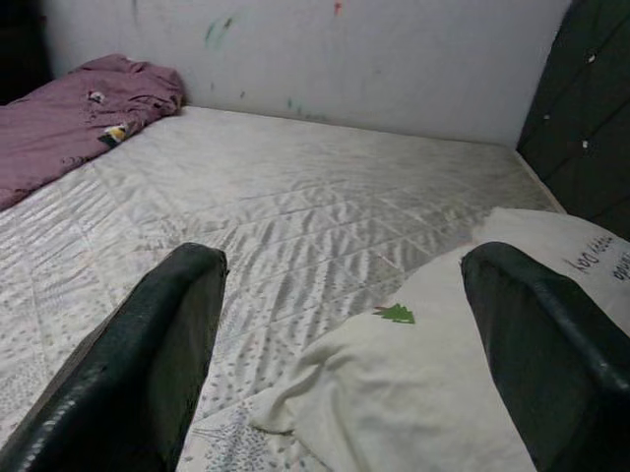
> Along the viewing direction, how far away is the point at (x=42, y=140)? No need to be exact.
Estimated at 107 centimeters.
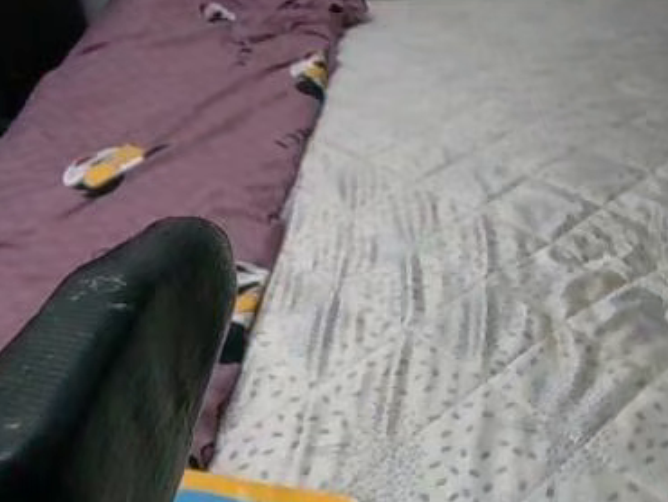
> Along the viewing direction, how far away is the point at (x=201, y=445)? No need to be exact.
Estimated at 55 centimeters.
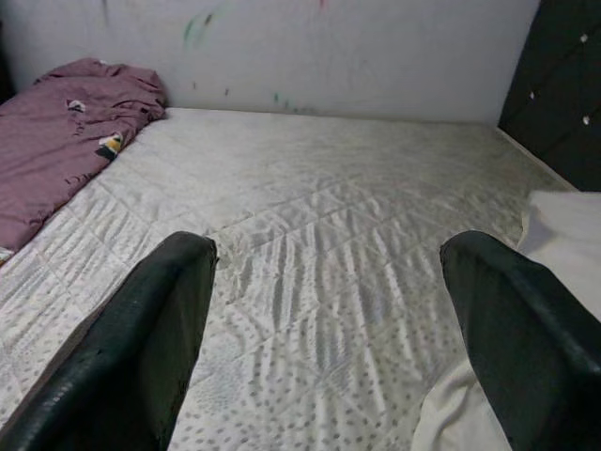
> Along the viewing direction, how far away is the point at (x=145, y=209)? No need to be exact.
Estimated at 81 centimeters.
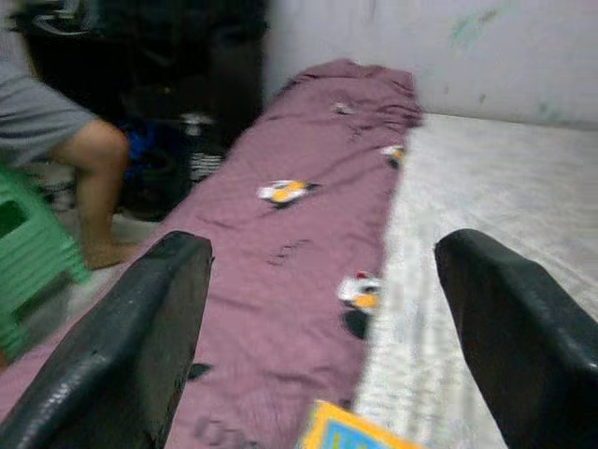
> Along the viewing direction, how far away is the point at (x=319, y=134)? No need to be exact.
Estimated at 102 centimeters.
